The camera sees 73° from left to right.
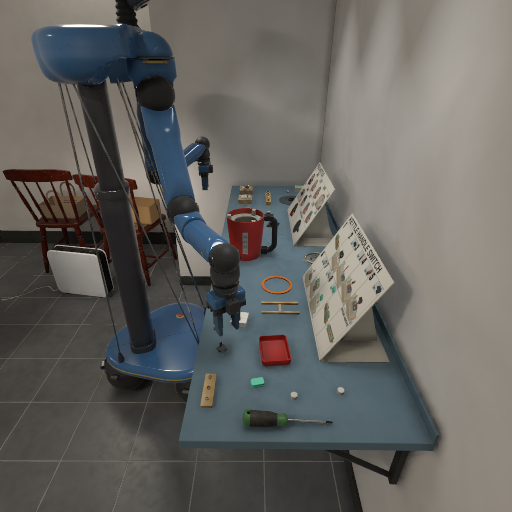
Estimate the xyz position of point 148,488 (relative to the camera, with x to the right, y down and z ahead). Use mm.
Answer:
(-437, 946, 1406)

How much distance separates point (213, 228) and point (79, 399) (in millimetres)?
1291

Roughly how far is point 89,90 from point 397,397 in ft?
4.234

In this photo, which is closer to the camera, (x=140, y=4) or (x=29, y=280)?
(x=140, y=4)

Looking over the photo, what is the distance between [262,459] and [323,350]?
0.857 metres

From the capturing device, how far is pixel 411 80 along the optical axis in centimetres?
90.4

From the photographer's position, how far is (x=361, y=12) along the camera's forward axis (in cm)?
135.1

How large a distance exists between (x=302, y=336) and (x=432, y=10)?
884 millimetres

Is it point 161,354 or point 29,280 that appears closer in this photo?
point 161,354

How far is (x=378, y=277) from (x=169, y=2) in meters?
1.814

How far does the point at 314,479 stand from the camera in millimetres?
1440

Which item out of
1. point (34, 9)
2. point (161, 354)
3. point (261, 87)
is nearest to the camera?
point (161, 354)

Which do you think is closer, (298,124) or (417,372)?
(417,372)

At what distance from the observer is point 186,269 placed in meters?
2.603

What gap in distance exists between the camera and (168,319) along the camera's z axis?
6.246ft

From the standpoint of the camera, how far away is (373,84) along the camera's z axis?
3.942 ft

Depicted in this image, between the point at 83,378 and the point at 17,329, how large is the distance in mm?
706

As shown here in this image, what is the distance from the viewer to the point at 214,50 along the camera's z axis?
1.898 metres

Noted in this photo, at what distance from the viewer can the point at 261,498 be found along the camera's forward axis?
4.517 feet

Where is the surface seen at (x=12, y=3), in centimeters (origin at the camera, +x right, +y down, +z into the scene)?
(-165.3, -171.4, 234.6)

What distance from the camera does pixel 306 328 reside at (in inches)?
41.98

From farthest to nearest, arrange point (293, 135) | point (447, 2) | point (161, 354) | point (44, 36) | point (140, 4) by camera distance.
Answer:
point (293, 135) > point (161, 354) > point (140, 4) > point (44, 36) > point (447, 2)

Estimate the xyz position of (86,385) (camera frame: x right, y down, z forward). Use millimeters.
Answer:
(-904, 691, 1844)
